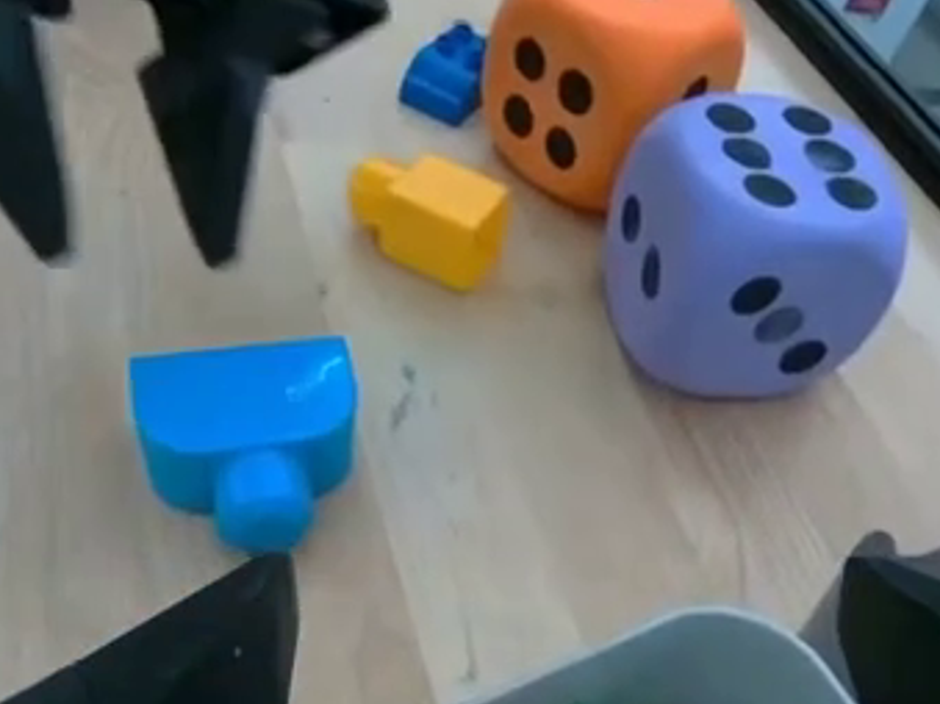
### Seen from the camera, which direction should I sweep my arm to get from the small dark-blue block at column 439, row 90 over to the sky-blue plastic block at column 248, row 406: left or right?
left

### If this photo were rotated 180 degrees, which would then sit nearer the top edge, the sky-blue plastic block at column 248, row 406 or the orange block at column 616, row 29?
the sky-blue plastic block

### Tapping the orange block at column 616, row 29 on its left edge sends it which way, toward the centre or away from the centre of the image?
away from the centre

### Would moving the small dark-blue block at column 439, row 90 leftward in the camera view bring it horizontally closer to the orange block at column 616, row 29?
no

